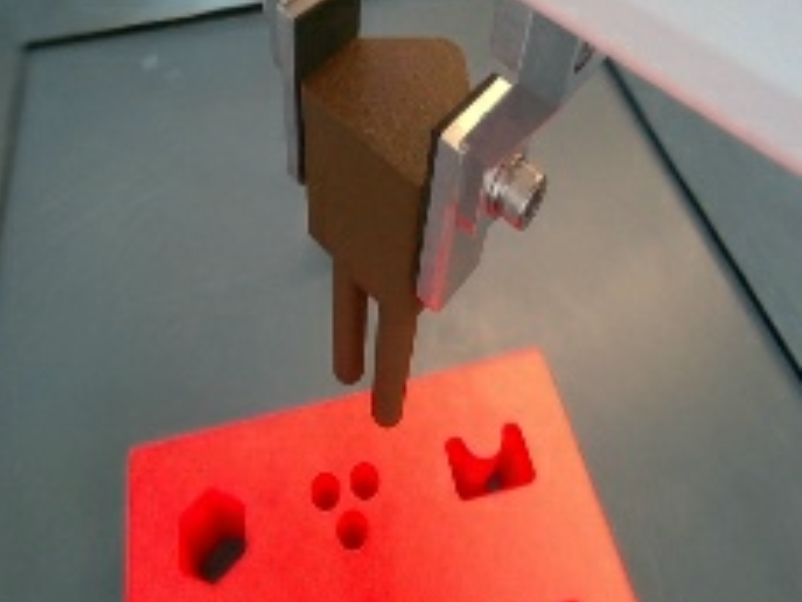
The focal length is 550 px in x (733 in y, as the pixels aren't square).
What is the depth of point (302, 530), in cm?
26.5
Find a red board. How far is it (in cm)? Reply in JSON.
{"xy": [464, 551], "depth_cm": 26.0}
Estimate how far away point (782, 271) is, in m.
0.372
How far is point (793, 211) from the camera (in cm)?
37.6
